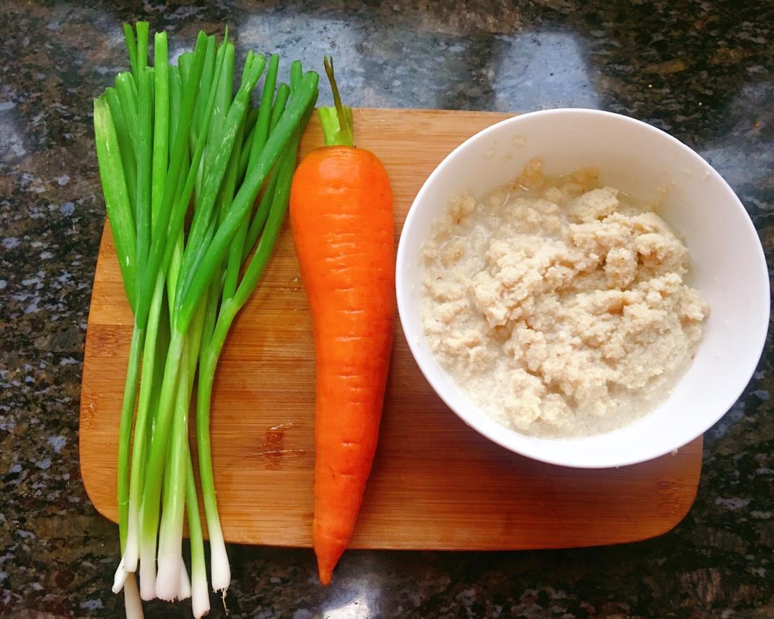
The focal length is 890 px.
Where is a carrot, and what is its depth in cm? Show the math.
Pixel: (344, 317)
Edges: (325, 584), (332, 66)
Size in the image = √((332 − 325)² + (584 − 66)²) = 518 px
True size ≈ 24.2 cm
Depth = focal length × true size / size in the image = 890 × 24.2 / 518 = 41.6 cm
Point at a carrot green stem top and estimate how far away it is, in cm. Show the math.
Pixel: (336, 114)
Edges: (327, 56), (340, 145)
Size in the image = √((340 − 327)² + (145 − 56)²) = 90 px
True size ≈ 4.4 cm
Depth = focal length × true size / size in the image = 890 × 4.4 / 90 = 43.5 cm
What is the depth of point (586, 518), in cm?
42.2
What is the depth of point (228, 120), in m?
0.42
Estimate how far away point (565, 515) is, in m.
0.42
